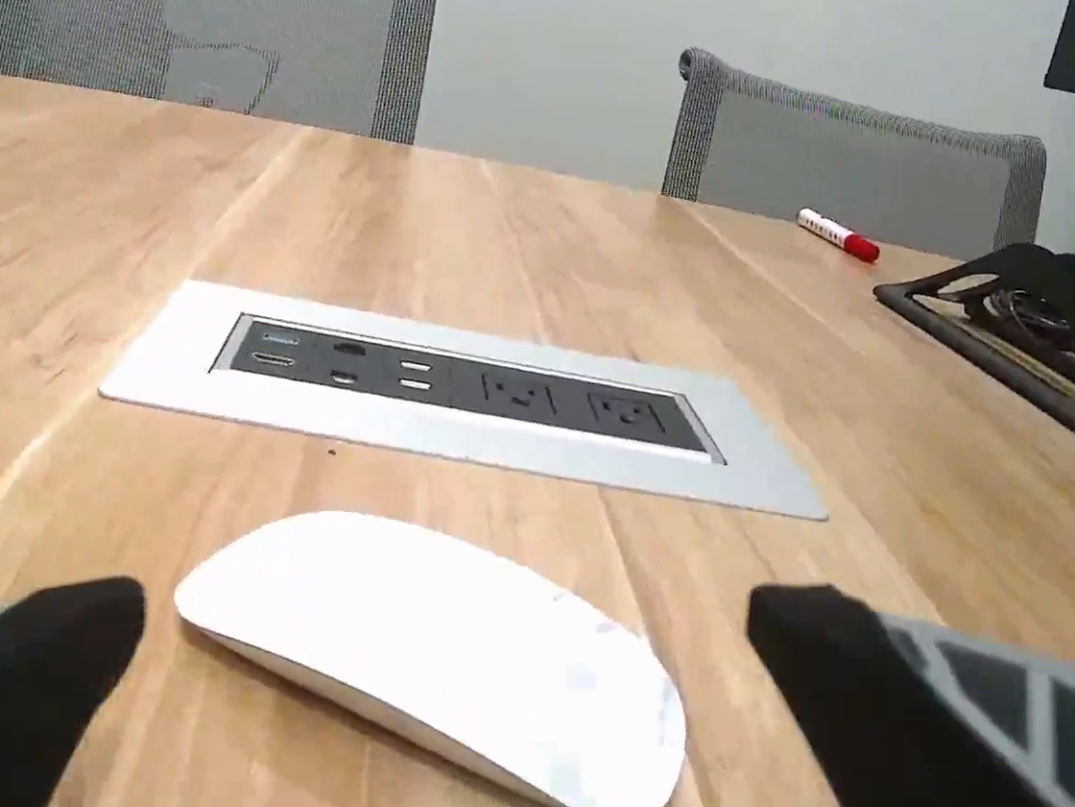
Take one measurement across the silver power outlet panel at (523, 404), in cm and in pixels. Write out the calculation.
Physical size ≈ 25.2 cm
Edge pixels: (138, 337), (788, 450)
Size in pixels = √((788 - 138)² + (450 - 337)²) = 660 px
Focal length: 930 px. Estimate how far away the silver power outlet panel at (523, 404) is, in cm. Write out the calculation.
Depth = focal length · physical size / size in pixels = 930 · 25.2 / 660 = 35.5 cm
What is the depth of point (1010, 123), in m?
1.437
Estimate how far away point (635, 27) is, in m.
2.525
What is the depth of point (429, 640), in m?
0.187
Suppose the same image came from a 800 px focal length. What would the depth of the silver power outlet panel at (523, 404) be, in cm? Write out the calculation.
Depth = focal length · physical size / size in pixels = 800 · 25.2 / 660 = 30.5 cm
